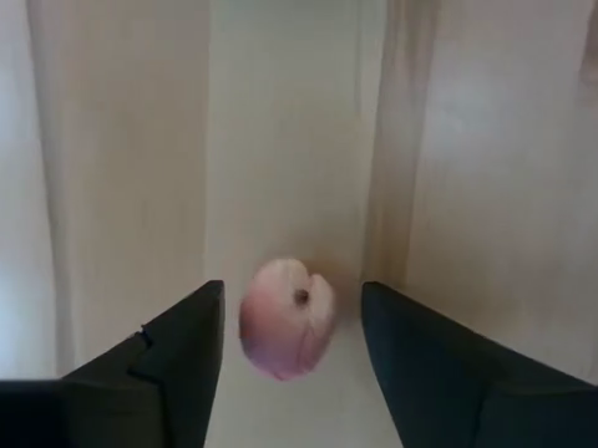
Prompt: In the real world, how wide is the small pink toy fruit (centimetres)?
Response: Something like 2.4 cm.

